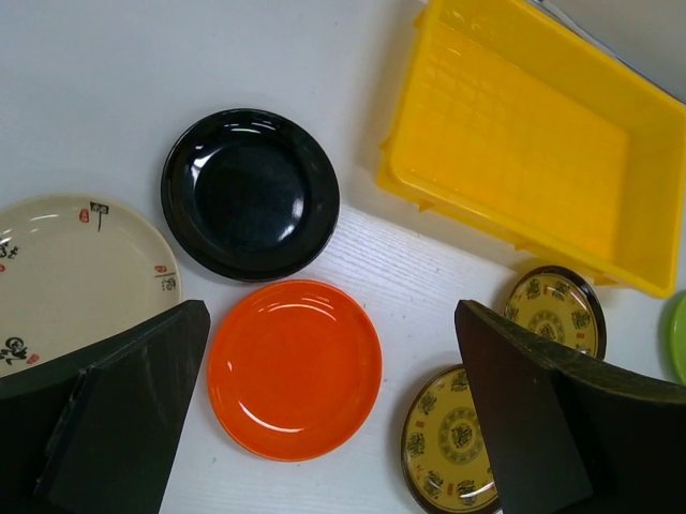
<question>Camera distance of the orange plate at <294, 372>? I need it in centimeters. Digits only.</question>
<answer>36.3</answer>
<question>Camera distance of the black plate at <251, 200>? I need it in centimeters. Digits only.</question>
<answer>36.4</answer>
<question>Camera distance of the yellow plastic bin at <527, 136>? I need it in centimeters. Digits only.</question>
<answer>48.9</answer>
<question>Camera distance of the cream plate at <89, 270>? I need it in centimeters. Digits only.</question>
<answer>31.8</answer>
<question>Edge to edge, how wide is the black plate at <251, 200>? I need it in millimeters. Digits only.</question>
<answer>147</answer>
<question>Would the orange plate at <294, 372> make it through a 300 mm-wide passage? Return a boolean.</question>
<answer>True</answer>
